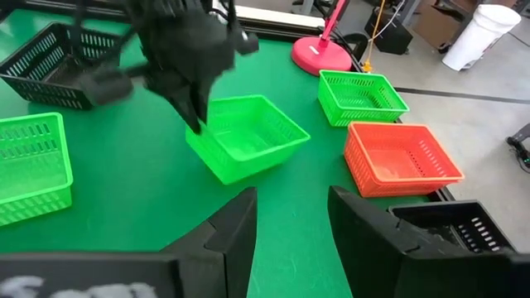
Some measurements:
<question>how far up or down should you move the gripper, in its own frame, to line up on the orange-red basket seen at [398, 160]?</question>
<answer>down 12.4 cm</answer>
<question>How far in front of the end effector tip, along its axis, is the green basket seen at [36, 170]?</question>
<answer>roughly 19.1 cm</answer>
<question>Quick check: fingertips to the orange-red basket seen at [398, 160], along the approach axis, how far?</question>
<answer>roughly 33.5 cm</answer>
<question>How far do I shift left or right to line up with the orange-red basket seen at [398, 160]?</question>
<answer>right 22.1 cm</answer>
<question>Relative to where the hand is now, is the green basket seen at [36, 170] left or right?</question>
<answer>left</answer>
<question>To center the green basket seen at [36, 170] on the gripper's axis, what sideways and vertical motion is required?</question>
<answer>left 28.6 cm, down 7.8 cm</answer>
